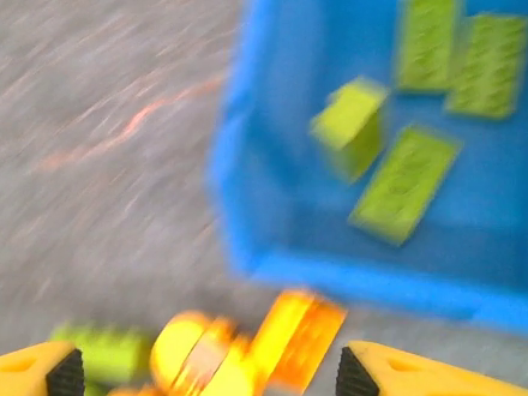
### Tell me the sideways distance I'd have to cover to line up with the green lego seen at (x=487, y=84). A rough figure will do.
Right by 161 mm

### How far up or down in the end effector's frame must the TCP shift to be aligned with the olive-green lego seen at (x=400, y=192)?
Down by 47 mm

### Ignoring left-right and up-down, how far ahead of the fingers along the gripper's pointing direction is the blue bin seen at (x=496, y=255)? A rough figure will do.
Approx. 141 mm

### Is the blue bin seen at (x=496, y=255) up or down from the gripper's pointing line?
Down

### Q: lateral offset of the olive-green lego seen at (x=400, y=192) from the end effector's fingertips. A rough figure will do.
Right by 108 mm

